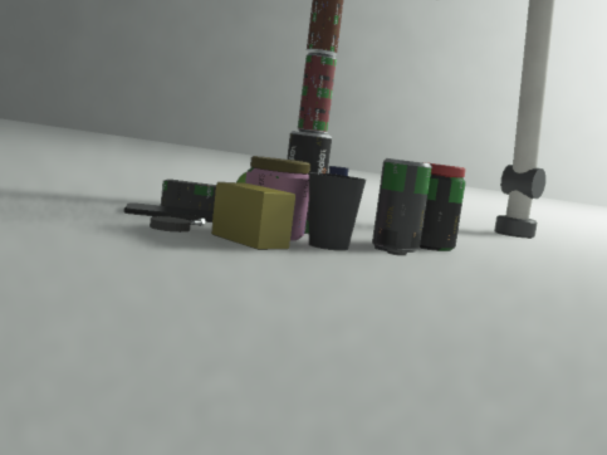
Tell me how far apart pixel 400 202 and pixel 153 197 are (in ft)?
1.596

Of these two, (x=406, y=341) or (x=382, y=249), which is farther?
(x=382, y=249)

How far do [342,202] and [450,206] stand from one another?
19.5 cm

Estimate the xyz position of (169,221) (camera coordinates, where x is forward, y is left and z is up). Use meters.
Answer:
(0.857, 0.167, 0.007)

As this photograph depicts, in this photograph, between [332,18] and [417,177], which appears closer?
[417,177]

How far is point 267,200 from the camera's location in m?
0.794

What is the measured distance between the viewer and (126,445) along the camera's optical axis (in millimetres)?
283

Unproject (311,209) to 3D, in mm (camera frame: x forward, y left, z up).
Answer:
(871, -10, 23)

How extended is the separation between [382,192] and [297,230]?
129 mm

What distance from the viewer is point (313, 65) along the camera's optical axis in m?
1.168

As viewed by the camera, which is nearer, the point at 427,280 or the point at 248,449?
the point at 248,449

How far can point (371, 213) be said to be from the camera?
1427 millimetres

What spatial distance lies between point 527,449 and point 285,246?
1.711 feet

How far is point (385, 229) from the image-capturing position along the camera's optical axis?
3.027 ft

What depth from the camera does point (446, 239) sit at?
3.189 feet

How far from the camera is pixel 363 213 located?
1407mm

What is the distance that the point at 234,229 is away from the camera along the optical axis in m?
0.833
